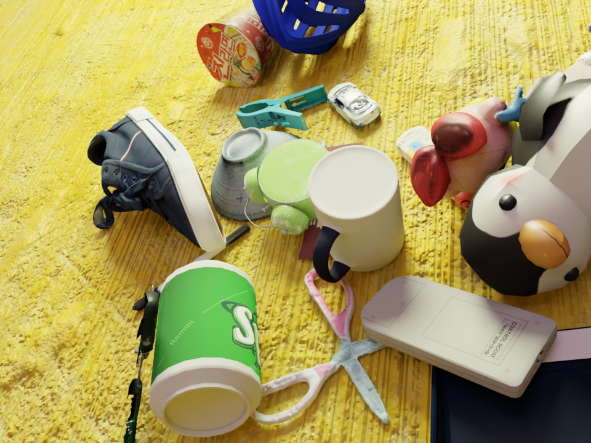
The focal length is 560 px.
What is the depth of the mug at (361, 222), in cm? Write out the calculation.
Opposite edges: (341, 147), (340, 280)
True span ~ 12.1 cm
Span in the image = sqrt((341 - 340)**2 + (280 - 147)**2) = 133 px
Distance from the camera = focal length * true span / span in the image = 560 * 12.1 / 133 = 50.9 cm
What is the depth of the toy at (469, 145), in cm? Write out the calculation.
Opposite edges: (398, 150), (512, 150)
True span ~ 10.6 cm
Span in the image = 512 - 398 = 114 px
Distance from the camera = focal length * true span / span in the image = 560 * 10.6 / 114 = 52.1 cm
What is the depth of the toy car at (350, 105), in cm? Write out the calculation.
Opposite edges: (332, 87), (373, 120)
True span ~ 6.4 cm
Span in the image = sqrt((373 - 332)**2 + (120 - 87)**2) = 53 px
Distance from the camera = focal length * true span / span in the image = 560 * 6.4 / 53 = 67.6 cm
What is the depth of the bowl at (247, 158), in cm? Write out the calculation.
Opposite edges: (264, 130), (231, 219)
True span ~ 11.1 cm
Span in the image = sqrt((264 - 231)**2 + (219 - 130)**2) = 95 px
Distance from the camera = focal length * true span / span in the image = 560 * 11.1 / 95 = 65.4 cm
